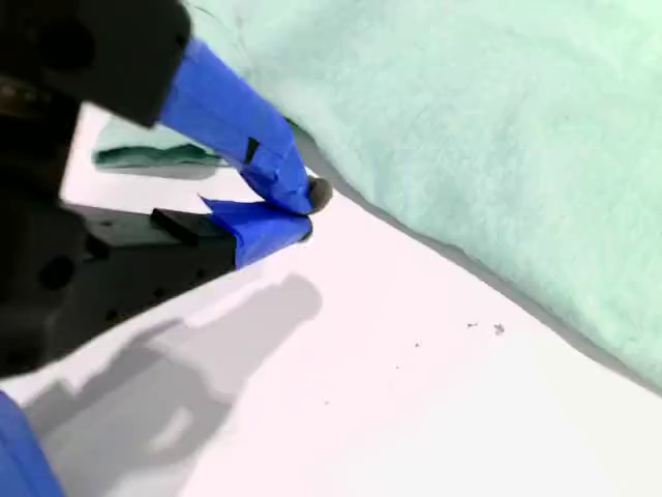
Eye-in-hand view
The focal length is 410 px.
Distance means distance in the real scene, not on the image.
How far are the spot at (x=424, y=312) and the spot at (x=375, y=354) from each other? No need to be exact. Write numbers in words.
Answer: two centimetres
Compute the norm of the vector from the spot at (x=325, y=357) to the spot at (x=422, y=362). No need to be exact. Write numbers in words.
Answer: three centimetres
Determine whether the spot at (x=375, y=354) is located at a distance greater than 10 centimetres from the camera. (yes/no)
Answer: yes
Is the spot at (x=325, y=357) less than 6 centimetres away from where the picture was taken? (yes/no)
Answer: no
